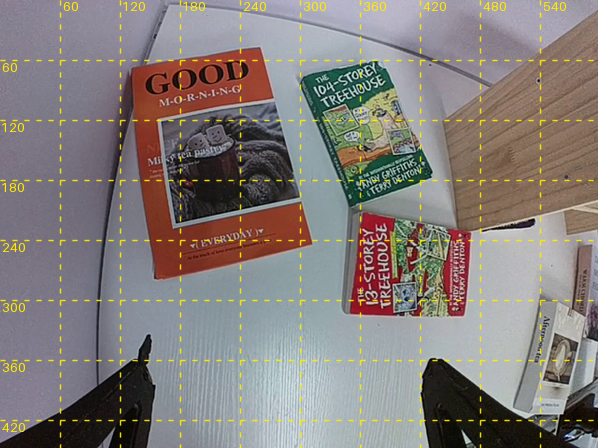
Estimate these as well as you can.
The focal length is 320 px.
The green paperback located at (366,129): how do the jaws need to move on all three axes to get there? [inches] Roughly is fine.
4 inches to the right, 1 inch up, 15 inches forward.

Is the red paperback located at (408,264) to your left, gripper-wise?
No.

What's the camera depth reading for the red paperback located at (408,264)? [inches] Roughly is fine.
~16 inches.

